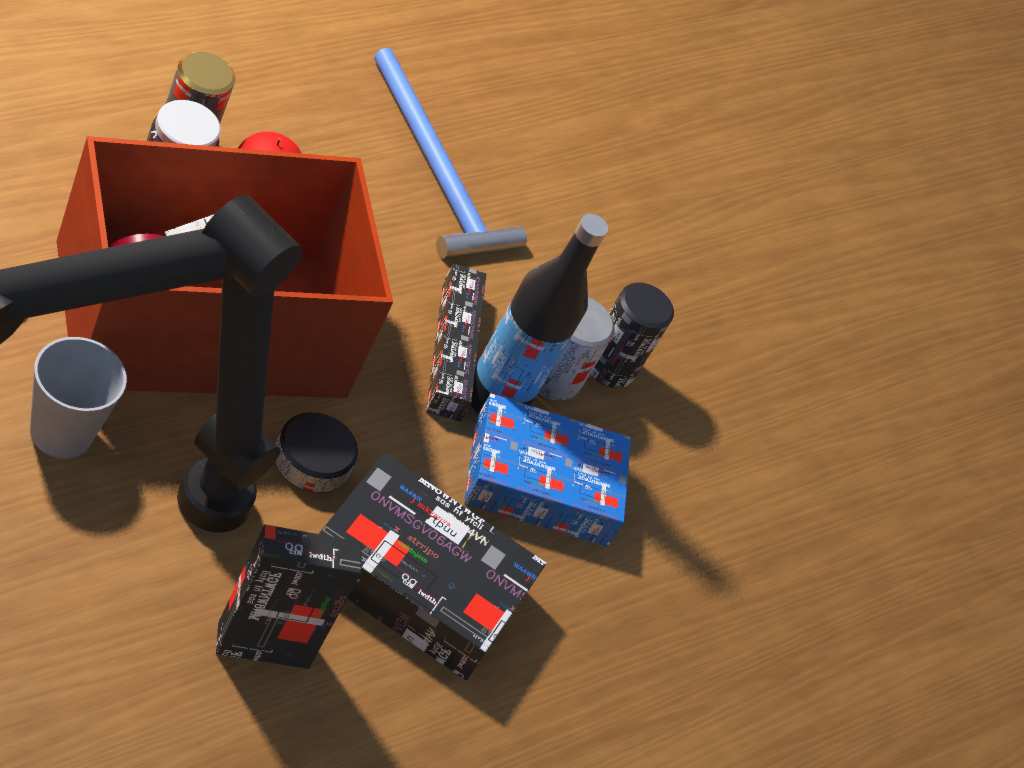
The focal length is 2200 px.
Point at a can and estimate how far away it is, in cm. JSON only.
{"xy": [316, 452], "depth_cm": 230.4}
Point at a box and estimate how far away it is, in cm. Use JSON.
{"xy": [548, 470], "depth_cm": 237.9}
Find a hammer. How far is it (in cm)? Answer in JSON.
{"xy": [446, 174], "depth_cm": 264.0}
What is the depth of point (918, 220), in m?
2.93
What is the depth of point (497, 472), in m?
2.35
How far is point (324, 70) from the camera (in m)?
2.71
